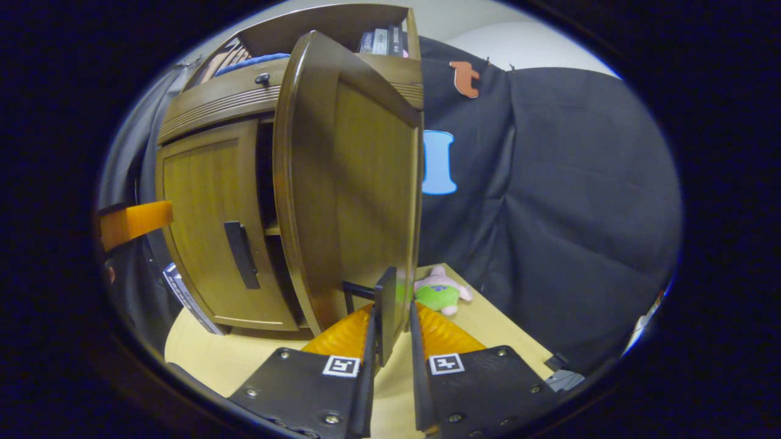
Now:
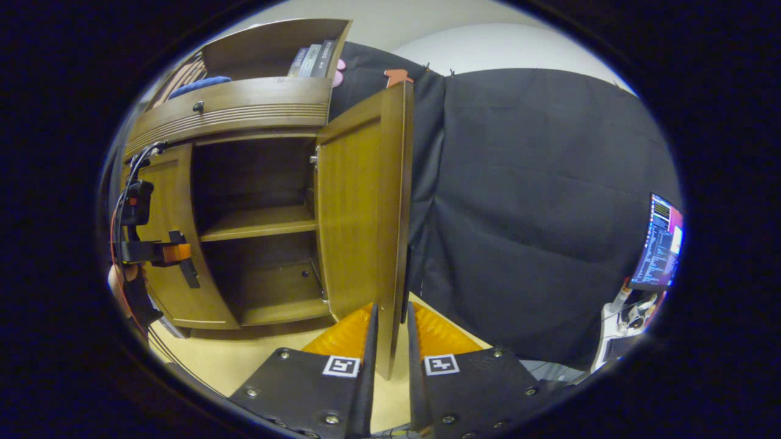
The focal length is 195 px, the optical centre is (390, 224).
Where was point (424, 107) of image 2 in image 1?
[494, 101]
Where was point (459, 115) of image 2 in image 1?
[529, 111]
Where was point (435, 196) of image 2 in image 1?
[507, 194]
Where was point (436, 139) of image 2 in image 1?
[508, 134]
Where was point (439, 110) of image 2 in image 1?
[508, 105]
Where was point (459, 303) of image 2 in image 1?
[517, 307]
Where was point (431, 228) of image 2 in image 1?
[500, 228]
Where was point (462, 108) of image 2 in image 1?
[531, 104]
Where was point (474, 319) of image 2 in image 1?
[528, 326]
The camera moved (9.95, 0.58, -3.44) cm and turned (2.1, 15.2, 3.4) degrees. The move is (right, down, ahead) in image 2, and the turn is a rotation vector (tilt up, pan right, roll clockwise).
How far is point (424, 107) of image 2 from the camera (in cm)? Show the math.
Same point in image 1: (494, 101)
Lens distortion: too large to triangulate
Depth by eye ≈ 92.2 cm
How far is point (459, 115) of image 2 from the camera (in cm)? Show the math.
Same point in image 1: (529, 111)
Lens distortion: too large to triangulate
Depth by eye ≈ 88.7 cm
